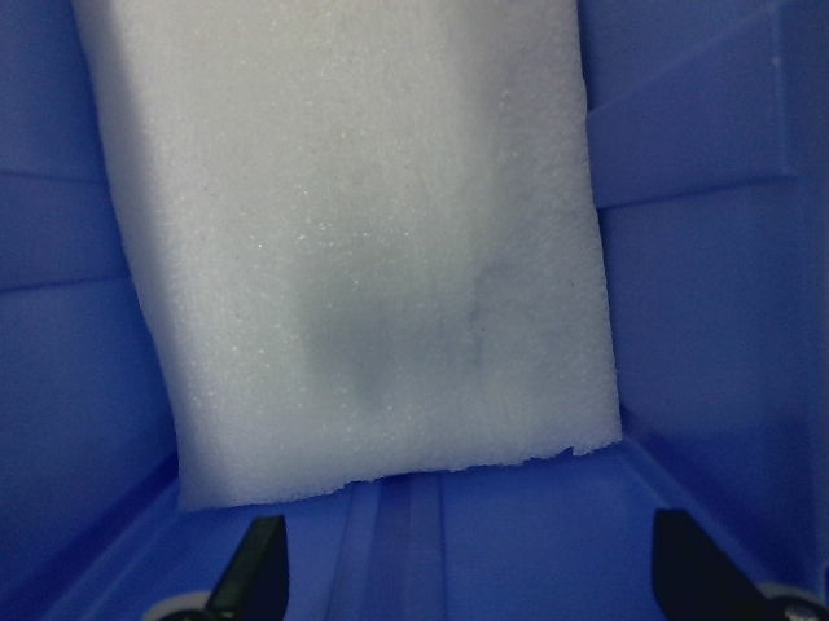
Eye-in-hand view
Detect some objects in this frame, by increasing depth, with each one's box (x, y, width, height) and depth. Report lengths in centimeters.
blue plastic bin: [0, 0, 829, 620], 12.9 cm
white foam block: [75, 0, 545, 508], 21.2 cm

